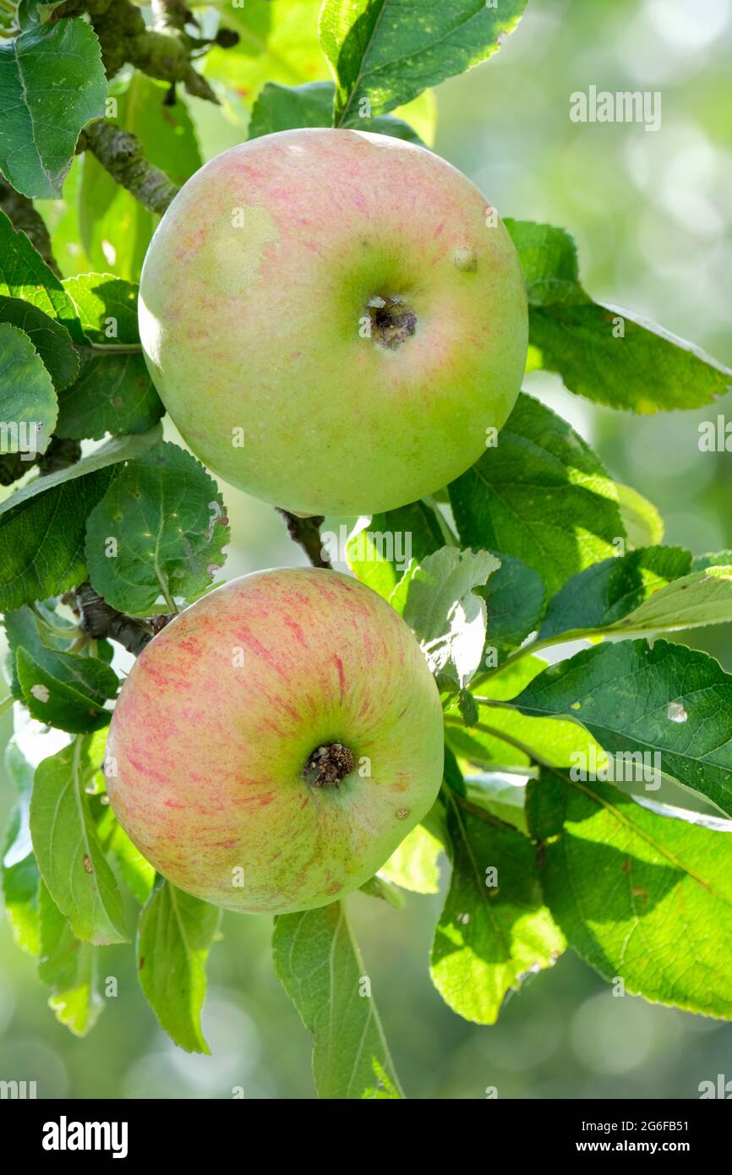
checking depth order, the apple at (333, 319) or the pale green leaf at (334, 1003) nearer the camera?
the apple
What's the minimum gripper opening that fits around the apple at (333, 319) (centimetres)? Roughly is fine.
8 centimetres
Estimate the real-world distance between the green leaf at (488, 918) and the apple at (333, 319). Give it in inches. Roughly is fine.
6 inches
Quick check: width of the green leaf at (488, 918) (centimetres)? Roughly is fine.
3 centimetres
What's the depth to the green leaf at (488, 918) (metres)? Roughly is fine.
0.41 metres
